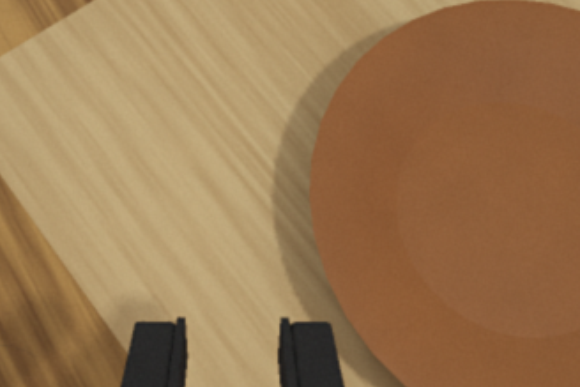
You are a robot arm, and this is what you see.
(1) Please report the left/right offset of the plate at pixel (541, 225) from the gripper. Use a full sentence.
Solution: Lining my fingers up with the plate takes a sideways move of 4.7 inches right.
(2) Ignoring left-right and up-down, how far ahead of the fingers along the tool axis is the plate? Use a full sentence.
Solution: To be level with the plate, the gripper must still advance 3.2 inches.
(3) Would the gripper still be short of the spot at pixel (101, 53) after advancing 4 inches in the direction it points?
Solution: Yes.
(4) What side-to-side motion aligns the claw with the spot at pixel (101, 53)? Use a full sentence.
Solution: The lateral move that lines the hand up with the spot at pixel (101, 53) is 2.2 inches left.
